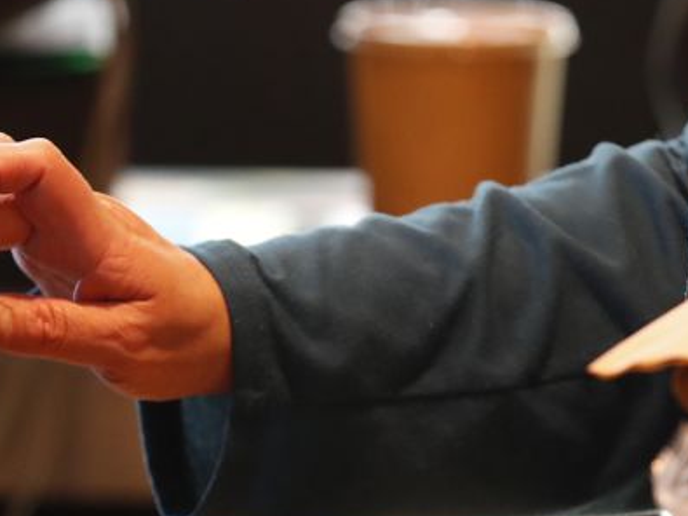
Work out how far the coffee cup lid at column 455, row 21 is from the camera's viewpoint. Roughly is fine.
4 ft

